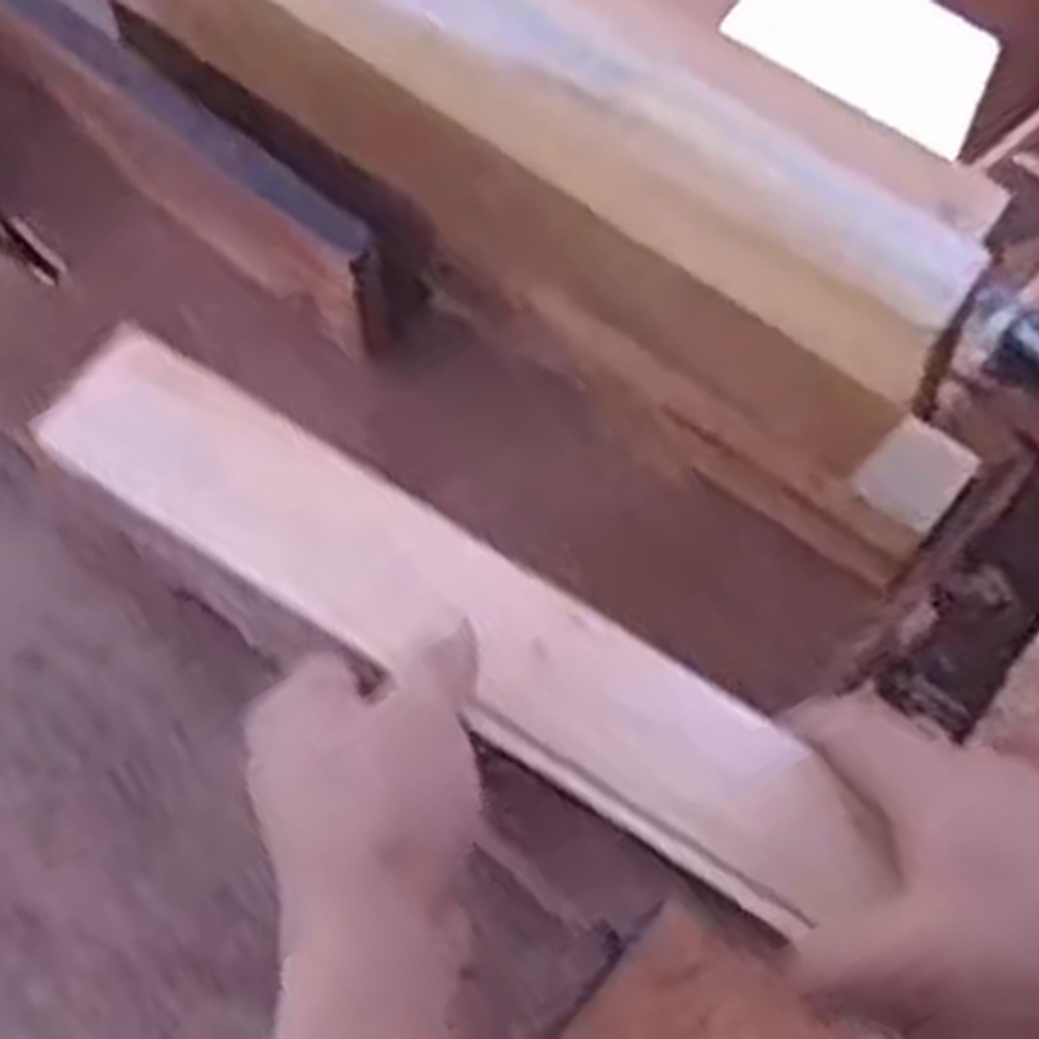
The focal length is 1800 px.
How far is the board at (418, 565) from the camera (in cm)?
62.6
